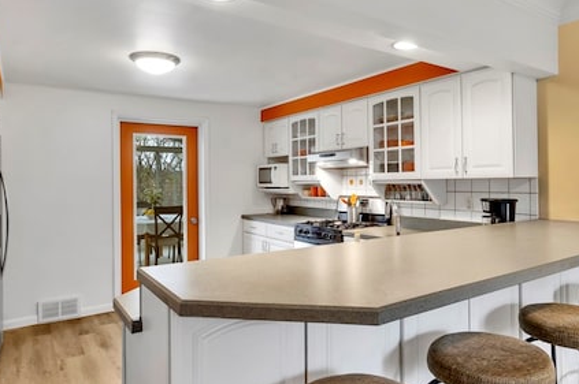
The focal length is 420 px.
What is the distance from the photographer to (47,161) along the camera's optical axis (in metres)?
4.19

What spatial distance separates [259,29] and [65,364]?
2.74m

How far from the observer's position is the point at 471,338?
4.92 feet

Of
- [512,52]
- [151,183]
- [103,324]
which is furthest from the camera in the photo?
[151,183]

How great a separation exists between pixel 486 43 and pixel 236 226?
3.82 m

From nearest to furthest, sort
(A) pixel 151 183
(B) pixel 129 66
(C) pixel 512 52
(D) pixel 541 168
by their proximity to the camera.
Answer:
1. (C) pixel 512 52
2. (D) pixel 541 168
3. (B) pixel 129 66
4. (A) pixel 151 183

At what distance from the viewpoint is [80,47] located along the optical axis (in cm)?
298

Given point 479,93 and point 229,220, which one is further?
point 229,220

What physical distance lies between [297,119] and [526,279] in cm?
366

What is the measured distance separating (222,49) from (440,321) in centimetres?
232

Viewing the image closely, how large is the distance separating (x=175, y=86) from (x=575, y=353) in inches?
152

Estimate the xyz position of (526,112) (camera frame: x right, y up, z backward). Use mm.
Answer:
(1565, 524, -2677)

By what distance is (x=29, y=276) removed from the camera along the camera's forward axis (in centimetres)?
414

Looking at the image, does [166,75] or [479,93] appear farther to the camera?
[166,75]

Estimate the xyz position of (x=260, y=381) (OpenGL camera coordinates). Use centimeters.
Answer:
(-9, -60, -137)

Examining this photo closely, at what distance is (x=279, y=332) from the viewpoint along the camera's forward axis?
1.39m

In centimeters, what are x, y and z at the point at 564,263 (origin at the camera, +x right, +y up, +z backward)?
(102, -26, -151)

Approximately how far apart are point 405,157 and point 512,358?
2.29 metres

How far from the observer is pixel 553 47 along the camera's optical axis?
2562 mm

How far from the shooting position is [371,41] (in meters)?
2.22

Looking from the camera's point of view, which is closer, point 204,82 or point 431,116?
point 431,116

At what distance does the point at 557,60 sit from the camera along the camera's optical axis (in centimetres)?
259

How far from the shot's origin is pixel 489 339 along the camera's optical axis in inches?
58.5
